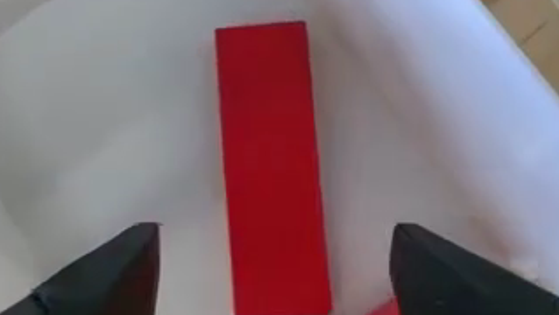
Determine the distance from pixel (379, 200) to the red bar block at (268, 167). Report lengths in m. Roughly is fine. Tell me briefly. Just about 0.04 m.
Where along the depth axis is the red bar block at (268, 167), counting from the camera? Report lengths in m. Roughly is fine. Tell me briefly. Roughly 0.17 m from the viewpoint.
What's the depth of pixel (379, 200) in this frame? Report lengths in m. Roughly is fine. Tell me briefly. 0.19 m or so.
